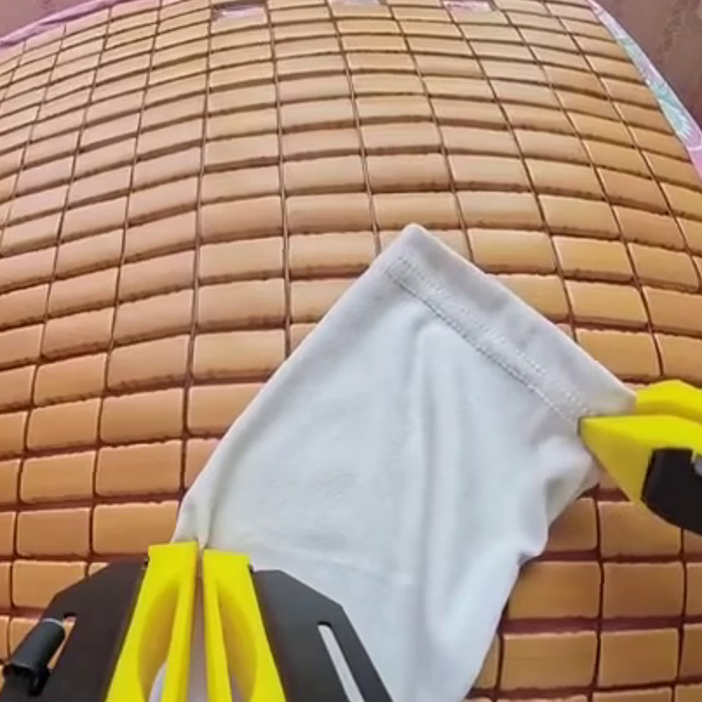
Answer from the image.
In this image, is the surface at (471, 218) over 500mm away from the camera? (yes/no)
No
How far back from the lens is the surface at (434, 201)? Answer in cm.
28.0cm
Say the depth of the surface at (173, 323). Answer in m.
0.246m
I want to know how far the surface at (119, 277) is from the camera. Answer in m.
0.263m
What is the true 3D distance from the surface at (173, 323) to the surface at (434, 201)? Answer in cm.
15.5cm
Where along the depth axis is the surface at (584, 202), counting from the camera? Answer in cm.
28.7cm
